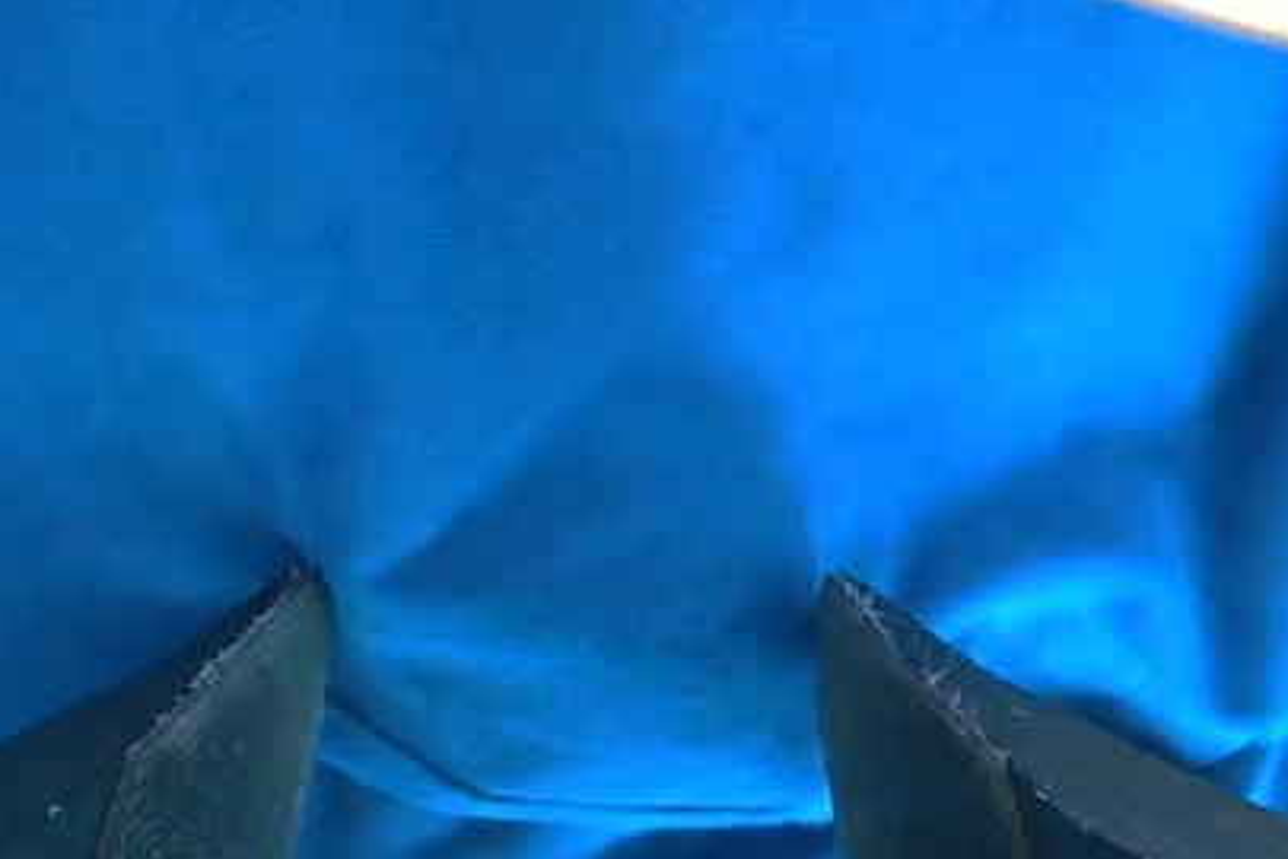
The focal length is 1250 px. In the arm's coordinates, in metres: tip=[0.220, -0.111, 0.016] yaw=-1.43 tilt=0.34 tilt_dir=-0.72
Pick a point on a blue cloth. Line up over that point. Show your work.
Blue cloth: at (131, 160)
Where the gripper would land: (565, 609)
Gap right in the image ≈ -0.038 m
Gap up in the image ≈ 0.057 m
Image right, in the arm's axes = (cos(yaw), sin(yaw)) = (cos(-1.43), sin(-1.43)) = (0.140, -0.990)
Image up, in the arm's axes = (-sin(yaw), cos(yaw)) = (0.990, 0.140)
Move = gap right × image right + gap up × image up = -0.038 × (0.140, -0.990) + 0.057 × (0.990, 0.140) = (0.051, 0.046) m
New position = tip + move = (0.220, -0.111) + (0.051, 0.046) = (0.271, -0.065) m
Distance to move = √(0.051² + 0.046²) = 0.069 m
Lined up to begin with (within 0.02 m)? 0.069 ≥ 0.02, so no
